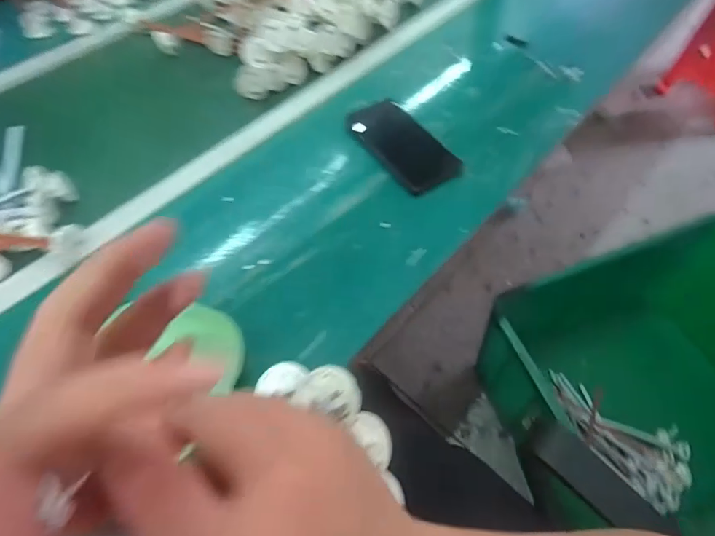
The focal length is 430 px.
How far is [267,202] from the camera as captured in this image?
52.4 centimetres

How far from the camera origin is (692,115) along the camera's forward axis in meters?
1.71

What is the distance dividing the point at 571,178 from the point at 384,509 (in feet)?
5.27

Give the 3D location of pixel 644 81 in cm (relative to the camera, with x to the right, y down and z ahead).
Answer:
(125.5, -81.4, 176.9)

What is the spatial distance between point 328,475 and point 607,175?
1.61 meters

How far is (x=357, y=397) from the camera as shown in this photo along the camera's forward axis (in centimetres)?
26.4

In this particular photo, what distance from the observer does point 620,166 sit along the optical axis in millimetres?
1444

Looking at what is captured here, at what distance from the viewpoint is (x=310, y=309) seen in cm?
43.0

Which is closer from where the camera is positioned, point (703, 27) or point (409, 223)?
point (409, 223)

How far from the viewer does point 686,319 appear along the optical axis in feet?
3.47

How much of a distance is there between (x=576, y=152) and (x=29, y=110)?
1603 mm

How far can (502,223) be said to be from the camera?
1312 mm

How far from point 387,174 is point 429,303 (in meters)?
0.77

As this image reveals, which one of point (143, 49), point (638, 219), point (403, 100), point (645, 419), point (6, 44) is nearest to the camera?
point (403, 100)

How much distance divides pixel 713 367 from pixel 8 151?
148.8 cm

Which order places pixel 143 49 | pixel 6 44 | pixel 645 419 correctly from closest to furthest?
1. pixel 143 49
2. pixel 6 44
3. pixel 645 419

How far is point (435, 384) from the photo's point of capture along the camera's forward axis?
1.11 m

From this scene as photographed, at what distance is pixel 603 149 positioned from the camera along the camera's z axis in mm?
1517

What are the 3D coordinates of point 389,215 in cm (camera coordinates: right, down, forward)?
(3.8, -6.0, 48.7)

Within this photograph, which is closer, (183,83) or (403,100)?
(403,100)

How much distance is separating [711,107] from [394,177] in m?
1.88

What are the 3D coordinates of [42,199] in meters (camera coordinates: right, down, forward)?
(-0.370, -0.082, 0.530)
